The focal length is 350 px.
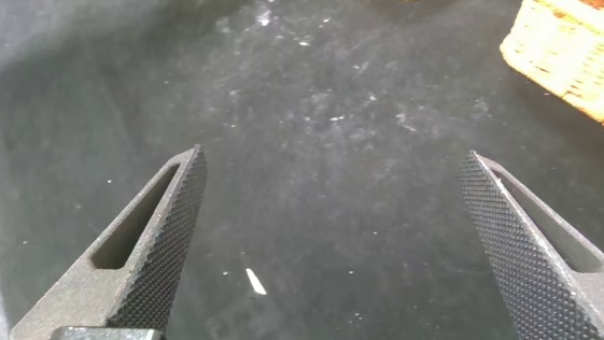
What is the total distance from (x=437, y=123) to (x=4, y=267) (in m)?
0.392

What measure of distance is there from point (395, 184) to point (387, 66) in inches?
4.66

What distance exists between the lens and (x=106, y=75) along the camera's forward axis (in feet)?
1.292

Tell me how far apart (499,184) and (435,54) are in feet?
0.773

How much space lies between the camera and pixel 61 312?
0.076m

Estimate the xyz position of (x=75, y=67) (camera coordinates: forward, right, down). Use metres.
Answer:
(0.412, -0.265, -0.120)

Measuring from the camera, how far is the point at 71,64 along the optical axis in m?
0.417

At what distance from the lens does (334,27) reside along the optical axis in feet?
1.162

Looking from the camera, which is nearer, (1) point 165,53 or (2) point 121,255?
(2) point 121,255

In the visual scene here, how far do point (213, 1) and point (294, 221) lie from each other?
0.297 metres

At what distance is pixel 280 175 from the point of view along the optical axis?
288 mm

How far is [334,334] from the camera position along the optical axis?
8.79 inches

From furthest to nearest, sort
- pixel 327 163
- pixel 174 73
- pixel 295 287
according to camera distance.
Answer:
pixel 174 73 → pixel 327 163 → pixel 295 287

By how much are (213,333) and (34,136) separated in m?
0.299

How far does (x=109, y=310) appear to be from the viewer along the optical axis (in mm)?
76

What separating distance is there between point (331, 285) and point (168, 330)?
0.122 m

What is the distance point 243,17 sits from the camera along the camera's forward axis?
391 mm

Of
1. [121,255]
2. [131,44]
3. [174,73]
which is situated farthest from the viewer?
[131,44]

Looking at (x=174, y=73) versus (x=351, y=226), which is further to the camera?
(x=174, y=73)

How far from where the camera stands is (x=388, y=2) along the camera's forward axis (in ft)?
1.164

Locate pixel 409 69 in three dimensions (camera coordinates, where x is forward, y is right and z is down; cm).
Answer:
(31.0, 9.6, -8.9)

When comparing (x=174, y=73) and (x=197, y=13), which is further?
(x=197, y=13)

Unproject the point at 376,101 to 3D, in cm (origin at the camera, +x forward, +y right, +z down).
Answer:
(30.2, 6.4, -5.9)
